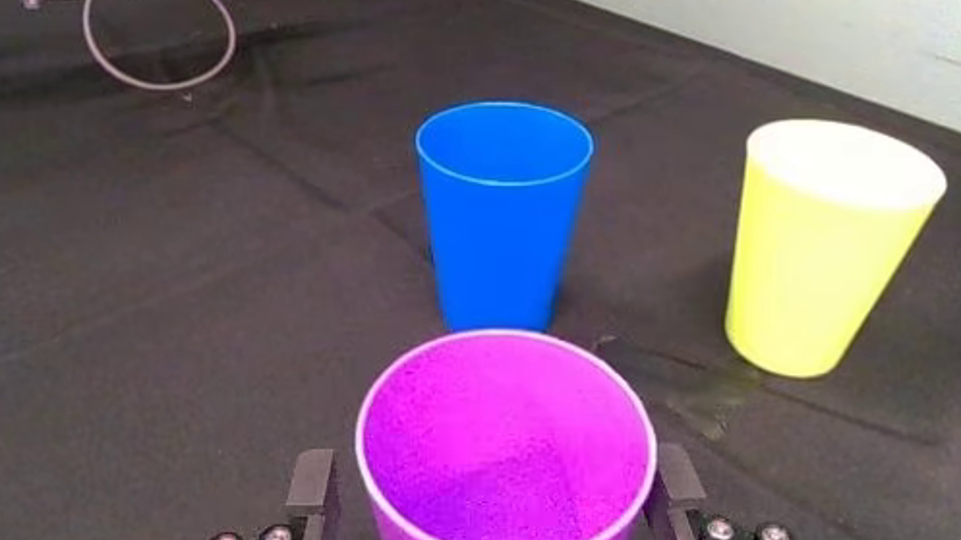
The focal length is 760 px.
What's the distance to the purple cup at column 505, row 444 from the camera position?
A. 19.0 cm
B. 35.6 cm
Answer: A
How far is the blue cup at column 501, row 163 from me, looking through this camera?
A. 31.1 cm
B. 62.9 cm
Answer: A
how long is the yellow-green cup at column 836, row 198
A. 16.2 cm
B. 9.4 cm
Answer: B
